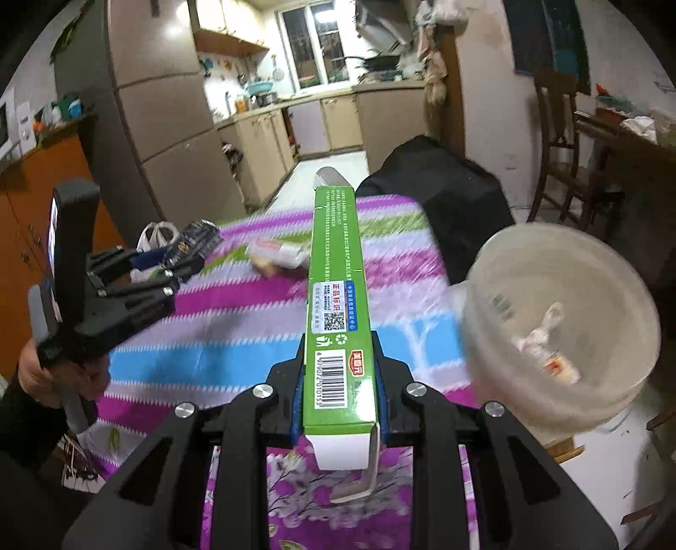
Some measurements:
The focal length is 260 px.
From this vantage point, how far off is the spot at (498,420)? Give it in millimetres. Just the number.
59
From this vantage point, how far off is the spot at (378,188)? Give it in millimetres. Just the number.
1237
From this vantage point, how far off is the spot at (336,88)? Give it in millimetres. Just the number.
2776
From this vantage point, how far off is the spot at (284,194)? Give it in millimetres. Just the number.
2242
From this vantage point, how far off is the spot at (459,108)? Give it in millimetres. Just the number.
1041
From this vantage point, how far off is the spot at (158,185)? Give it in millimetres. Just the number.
791
